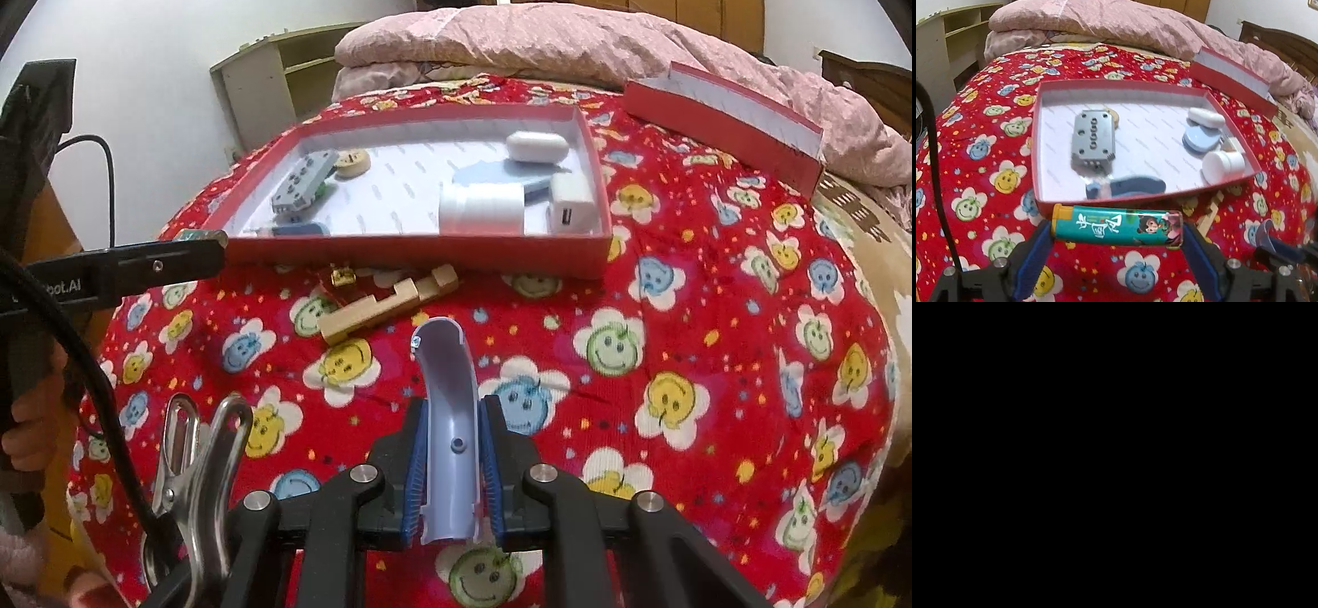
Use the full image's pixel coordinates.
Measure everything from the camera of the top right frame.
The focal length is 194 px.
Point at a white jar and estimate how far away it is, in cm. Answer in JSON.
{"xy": [1222, 166], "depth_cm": 19.3}
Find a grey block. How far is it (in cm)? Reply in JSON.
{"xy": [1094, 139], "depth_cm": 19.4}
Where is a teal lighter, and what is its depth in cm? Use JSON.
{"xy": [1117, 224], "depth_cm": 10.9}
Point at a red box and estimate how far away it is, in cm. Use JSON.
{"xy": [1034, 145], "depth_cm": 17.1}
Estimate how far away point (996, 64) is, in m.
0.393
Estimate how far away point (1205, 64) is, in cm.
52.4
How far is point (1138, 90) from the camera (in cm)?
27.3
